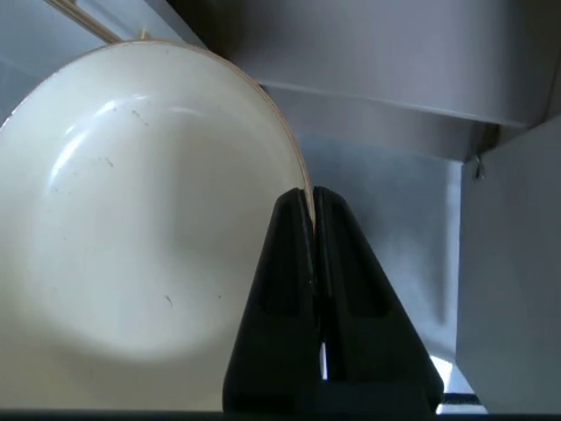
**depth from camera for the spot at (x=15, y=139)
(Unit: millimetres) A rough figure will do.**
167 mm

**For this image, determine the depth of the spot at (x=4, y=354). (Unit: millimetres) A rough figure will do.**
154 mm

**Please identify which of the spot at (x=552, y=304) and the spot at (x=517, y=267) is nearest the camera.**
the spot at (x=552, y=304)

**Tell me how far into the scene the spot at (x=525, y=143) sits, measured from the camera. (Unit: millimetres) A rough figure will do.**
456 mm

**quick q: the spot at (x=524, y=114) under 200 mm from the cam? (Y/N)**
N

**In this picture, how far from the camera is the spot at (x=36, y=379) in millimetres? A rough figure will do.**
156 mm

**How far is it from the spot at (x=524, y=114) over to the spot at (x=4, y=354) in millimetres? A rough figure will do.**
541 mm

